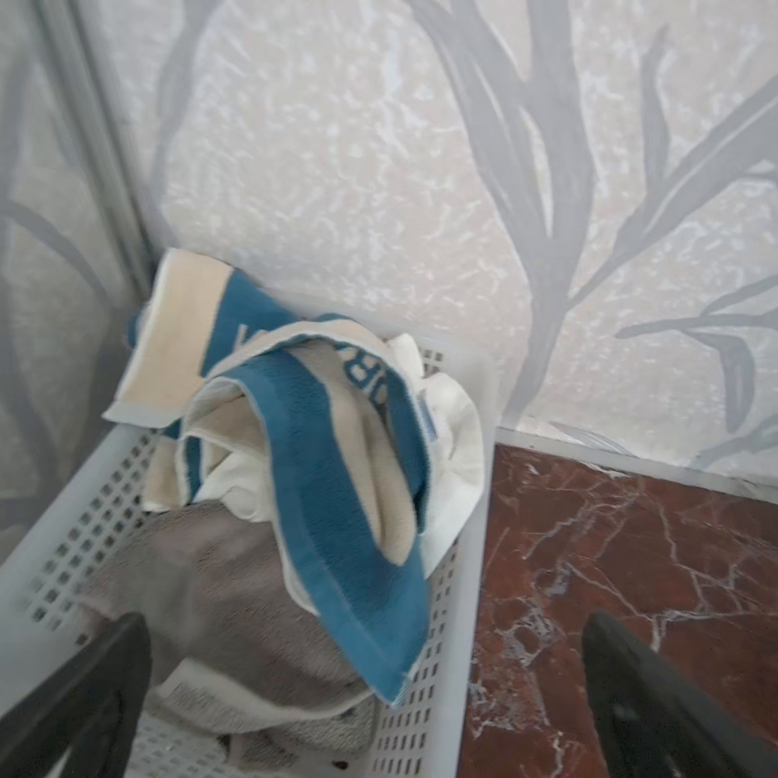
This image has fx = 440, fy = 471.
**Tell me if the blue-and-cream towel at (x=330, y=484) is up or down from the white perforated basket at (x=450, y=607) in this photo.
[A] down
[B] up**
[B]

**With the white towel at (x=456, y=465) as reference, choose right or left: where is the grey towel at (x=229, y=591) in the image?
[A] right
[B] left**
[B]

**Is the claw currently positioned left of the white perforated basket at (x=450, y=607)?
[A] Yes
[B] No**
[A]

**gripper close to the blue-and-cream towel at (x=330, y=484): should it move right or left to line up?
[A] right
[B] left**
[B]

